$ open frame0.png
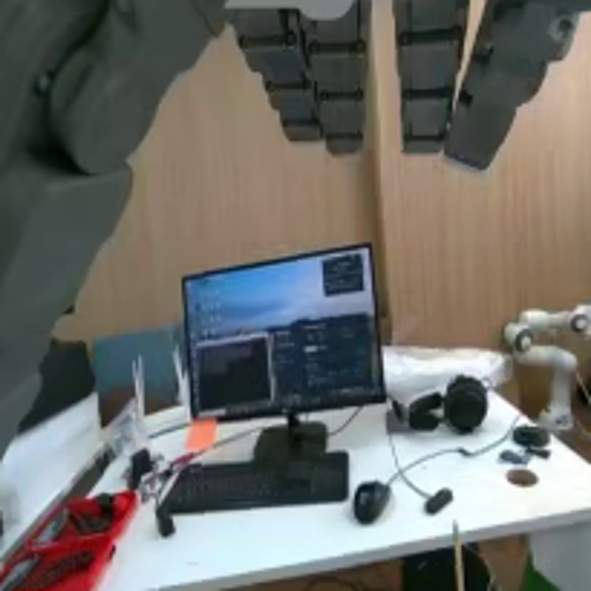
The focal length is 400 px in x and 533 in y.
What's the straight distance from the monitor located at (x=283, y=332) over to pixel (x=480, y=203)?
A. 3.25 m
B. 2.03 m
B.
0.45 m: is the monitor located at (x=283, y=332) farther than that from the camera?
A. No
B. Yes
B.
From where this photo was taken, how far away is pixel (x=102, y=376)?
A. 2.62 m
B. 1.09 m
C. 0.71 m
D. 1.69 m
A.
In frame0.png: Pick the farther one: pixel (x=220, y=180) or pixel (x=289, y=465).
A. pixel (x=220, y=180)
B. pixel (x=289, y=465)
A.
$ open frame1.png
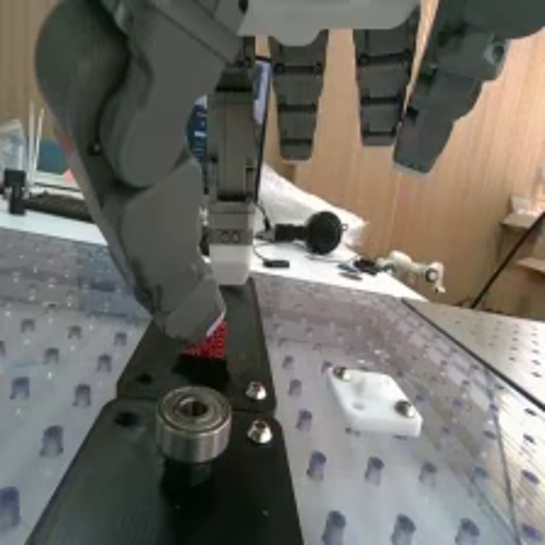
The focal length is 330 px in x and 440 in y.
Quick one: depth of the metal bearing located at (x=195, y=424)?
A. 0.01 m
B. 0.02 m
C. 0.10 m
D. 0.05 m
C.
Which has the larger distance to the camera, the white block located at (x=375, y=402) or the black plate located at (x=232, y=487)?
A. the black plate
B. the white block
B.
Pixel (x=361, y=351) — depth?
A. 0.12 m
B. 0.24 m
B.
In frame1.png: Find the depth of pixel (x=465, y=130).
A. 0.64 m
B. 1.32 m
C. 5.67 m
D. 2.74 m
D.
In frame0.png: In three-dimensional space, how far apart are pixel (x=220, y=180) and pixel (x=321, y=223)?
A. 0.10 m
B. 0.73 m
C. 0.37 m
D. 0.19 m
B.
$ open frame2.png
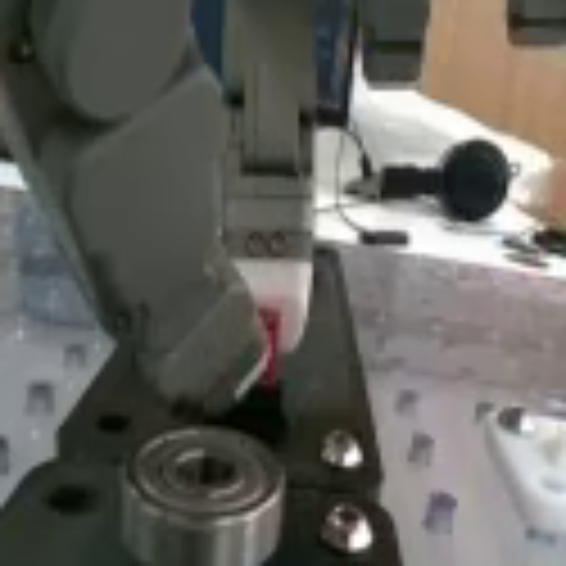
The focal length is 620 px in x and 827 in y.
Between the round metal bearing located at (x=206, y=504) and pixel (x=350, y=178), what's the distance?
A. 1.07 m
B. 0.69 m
A.
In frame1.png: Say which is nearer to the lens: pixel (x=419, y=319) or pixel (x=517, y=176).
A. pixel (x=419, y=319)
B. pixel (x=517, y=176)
A.
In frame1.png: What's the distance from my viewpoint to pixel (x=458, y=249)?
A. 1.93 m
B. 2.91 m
B.
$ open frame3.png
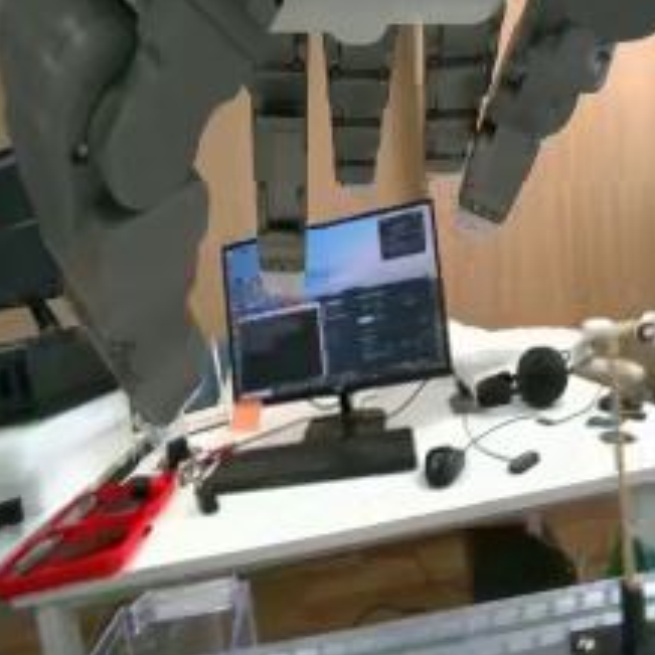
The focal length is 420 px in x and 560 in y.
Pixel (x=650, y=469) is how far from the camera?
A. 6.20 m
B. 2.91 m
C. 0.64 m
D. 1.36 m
C.
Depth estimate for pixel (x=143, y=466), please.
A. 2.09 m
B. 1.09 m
B.
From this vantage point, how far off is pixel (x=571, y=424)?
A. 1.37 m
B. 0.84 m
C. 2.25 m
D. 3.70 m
B.
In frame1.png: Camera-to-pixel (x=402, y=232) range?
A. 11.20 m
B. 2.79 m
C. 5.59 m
B.
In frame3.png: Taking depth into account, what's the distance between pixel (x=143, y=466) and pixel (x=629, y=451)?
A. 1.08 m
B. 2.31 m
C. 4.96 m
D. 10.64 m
A.
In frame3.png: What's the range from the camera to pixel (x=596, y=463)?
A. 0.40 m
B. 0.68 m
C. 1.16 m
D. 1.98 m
B.
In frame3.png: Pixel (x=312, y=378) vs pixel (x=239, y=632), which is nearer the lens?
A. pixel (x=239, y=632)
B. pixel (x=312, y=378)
A.
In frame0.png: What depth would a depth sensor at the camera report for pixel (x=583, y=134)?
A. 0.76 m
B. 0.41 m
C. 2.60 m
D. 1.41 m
C.
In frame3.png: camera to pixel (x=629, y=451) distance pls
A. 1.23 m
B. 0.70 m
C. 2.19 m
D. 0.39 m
B.
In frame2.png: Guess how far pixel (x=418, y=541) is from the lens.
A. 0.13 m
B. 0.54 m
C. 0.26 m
A.
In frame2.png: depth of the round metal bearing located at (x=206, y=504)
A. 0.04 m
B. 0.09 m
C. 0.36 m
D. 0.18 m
B.
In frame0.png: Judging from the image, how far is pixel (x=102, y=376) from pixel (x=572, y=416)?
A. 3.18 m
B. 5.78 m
A.
